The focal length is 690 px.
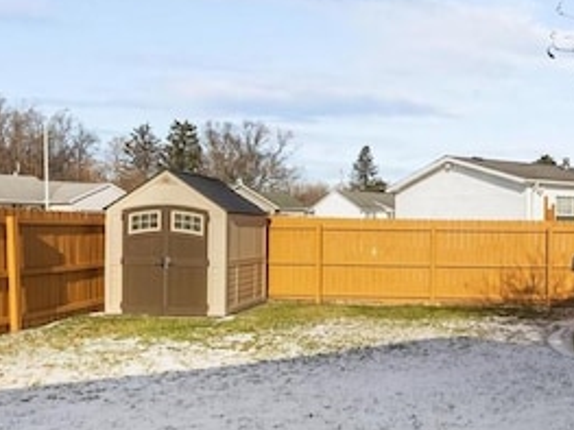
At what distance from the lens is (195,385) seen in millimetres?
6732

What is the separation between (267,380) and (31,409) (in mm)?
1937

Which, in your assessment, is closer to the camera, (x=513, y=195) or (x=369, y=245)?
(x=369, y=245)

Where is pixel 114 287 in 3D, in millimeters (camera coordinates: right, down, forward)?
(-2757, 1237, 12523)

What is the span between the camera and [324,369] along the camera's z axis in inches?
283

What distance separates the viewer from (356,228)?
13.7 m

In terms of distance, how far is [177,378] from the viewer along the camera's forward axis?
7077mm

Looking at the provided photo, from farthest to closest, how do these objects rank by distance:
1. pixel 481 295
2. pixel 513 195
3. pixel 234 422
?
pixel 513 195, pixel 481 295, pixel 234 422

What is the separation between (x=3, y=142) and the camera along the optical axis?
165 ft

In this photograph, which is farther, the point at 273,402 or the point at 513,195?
the point at 513,195

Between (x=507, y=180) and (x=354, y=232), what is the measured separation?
363 inches

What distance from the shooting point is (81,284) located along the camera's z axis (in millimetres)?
12327

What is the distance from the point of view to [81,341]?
31.5 ft

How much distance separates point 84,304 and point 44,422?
686 cm

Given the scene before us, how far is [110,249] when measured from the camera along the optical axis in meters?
12.6

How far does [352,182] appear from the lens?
6484 centimetres

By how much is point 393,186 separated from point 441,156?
2499mm

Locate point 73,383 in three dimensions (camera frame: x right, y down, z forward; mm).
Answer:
(-1925, 1595, 7057)

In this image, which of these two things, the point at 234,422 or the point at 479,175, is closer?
the point at 234,422

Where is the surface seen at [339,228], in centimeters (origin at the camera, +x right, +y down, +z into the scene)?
(109, 27, 1378)

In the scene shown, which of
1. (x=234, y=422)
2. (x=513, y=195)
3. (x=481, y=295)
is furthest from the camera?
(x=513, y=195)

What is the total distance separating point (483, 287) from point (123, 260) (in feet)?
21.4

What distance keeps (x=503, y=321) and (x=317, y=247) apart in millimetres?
4441
